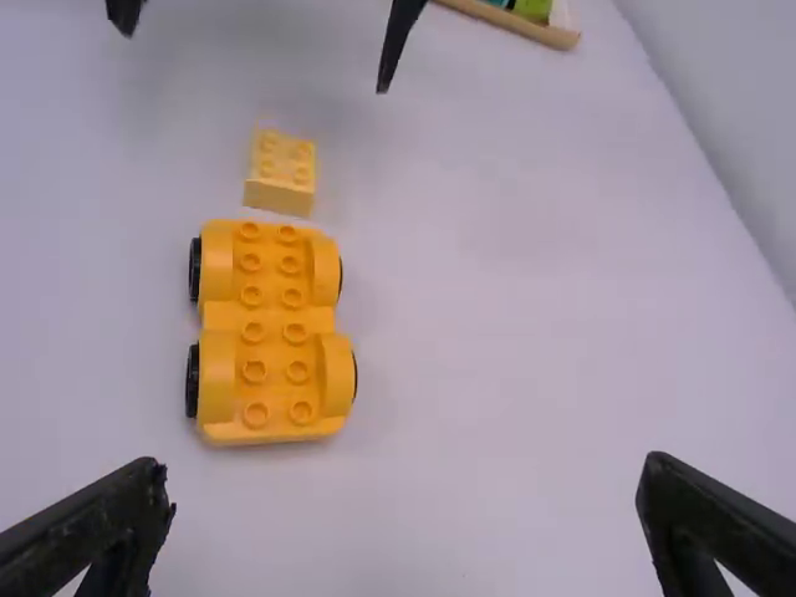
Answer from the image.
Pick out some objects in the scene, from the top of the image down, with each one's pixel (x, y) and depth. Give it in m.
- yellow toy block: [281, 178]; 0.236 m
- yellow toy block: [254, 265]; 0.202 m
- yellow toy car base: [269, 362]; 0.184 m
- yellow toy block: [260, 381]; 0.176 m

